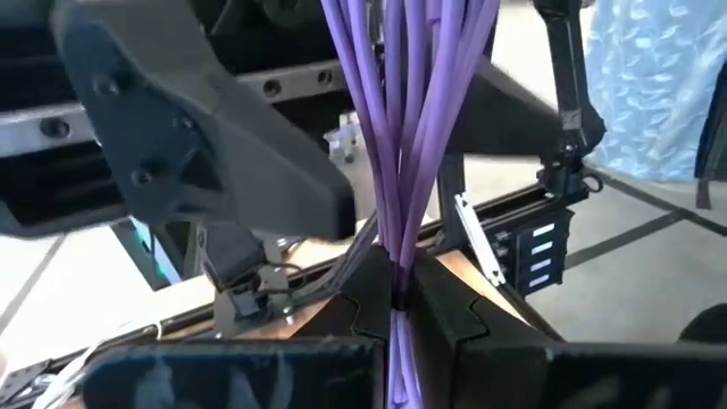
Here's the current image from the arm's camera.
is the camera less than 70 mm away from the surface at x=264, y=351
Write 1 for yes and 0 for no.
1

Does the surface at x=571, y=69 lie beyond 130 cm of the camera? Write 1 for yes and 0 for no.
0

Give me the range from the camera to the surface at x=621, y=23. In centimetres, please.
around 176.1 cm

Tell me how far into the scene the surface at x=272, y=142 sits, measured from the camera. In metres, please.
around 0.065 m

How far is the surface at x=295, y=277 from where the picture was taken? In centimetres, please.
around 63.8 cm

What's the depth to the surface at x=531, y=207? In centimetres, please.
around 68.6 cm

